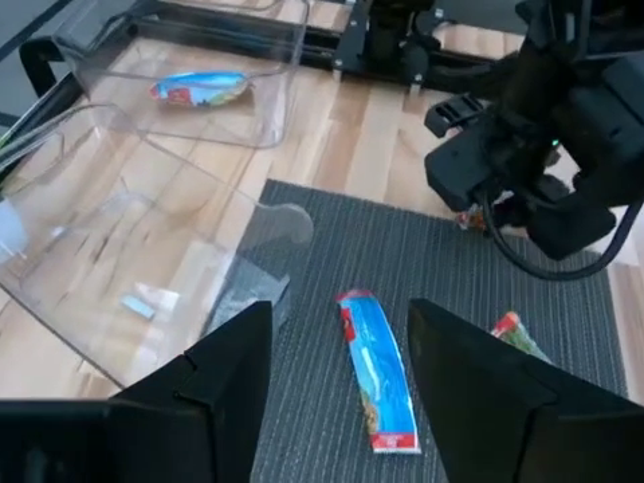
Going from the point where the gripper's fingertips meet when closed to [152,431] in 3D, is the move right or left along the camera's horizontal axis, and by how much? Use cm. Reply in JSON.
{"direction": "left", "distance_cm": 2.1}

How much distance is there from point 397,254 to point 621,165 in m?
0.214

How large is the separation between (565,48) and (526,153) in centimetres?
8.7

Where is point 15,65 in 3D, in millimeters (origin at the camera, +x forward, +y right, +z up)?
(1941, -1423, 819)

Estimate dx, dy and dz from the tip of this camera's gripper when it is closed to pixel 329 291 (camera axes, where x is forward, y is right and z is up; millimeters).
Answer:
(296, 1, -27)

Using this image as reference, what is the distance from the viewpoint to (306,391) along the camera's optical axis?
1.149ft

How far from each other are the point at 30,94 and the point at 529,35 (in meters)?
2.132

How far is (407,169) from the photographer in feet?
1.669

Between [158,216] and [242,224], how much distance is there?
8.7 cm

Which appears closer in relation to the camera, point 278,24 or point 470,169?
point 470,169

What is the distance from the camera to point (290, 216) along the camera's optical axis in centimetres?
45.4

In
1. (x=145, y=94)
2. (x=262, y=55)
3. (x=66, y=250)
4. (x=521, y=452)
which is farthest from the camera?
(x=262, y=55)

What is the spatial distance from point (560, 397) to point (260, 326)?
0.053 meters

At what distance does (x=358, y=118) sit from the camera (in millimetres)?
557

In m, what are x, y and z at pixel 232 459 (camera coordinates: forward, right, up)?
(0.069, -0.015, -0.035)

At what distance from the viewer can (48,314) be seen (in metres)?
0.370

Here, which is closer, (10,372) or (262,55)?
(10,372)

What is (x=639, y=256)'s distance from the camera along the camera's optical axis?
0.459 meters

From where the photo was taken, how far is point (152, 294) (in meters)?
0.389

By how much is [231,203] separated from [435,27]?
0.431 metres

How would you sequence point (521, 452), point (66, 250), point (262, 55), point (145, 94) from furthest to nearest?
point (262, 55) → point (145, 94) → point (66, 250) → point (521, 452)

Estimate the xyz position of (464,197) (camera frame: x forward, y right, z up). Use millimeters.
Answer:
(339, 109, 33)

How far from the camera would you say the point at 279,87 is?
0.474m

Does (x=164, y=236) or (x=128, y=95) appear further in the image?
(x=128, y=95)

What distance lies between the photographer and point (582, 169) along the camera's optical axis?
280 millimetres

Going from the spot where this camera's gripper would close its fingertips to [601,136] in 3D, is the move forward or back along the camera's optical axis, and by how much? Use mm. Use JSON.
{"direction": "forward", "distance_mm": 151}

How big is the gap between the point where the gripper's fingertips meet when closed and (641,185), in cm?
25.3
